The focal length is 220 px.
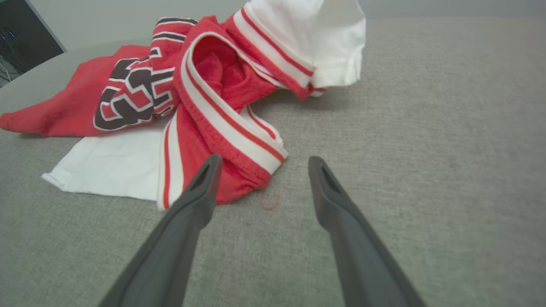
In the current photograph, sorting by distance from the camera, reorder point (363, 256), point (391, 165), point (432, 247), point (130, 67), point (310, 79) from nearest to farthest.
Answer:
1. point (363, 256)
2. point (432, 247)
3. point (391, 165)
4. point (310, 79)
5. point (130, 67)

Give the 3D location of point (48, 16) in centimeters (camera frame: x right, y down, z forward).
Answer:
(-85.1, -51.8, 76.1)

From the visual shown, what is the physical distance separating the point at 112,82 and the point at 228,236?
6.19 inches

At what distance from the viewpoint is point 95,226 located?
133 mm

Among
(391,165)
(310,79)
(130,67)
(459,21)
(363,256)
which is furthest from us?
(459,21)

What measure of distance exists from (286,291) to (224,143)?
0.080 m

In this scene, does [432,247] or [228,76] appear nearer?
[432,247]

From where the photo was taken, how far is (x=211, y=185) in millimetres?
86

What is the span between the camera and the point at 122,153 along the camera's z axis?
167 millimetres

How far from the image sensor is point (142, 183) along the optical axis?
14.6 cm

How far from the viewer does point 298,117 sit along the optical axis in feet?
0.538

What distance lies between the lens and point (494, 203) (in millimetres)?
107

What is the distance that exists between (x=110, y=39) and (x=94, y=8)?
10.7 cm

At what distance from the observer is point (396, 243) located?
103 mm

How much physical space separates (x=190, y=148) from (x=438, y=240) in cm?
13.9

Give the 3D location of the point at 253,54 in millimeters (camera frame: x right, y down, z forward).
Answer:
(-14, -72, 158)

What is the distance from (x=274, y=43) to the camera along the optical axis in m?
0.152

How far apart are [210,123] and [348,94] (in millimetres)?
110

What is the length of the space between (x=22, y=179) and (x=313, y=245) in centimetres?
24.1

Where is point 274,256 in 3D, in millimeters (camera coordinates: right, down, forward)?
(1, 50, 108)

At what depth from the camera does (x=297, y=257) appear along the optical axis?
106mm

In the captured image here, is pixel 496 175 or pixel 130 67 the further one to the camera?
pixel 130 67

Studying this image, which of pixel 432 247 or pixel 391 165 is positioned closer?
pixel 432 247
